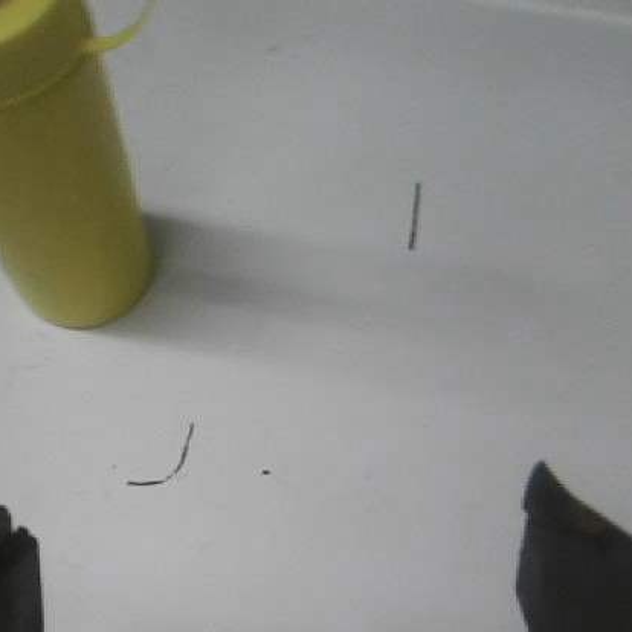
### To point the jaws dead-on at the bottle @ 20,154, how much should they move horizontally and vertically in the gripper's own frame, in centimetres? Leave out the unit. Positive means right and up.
-7.3, 4.7

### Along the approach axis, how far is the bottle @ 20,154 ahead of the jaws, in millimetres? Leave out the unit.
127

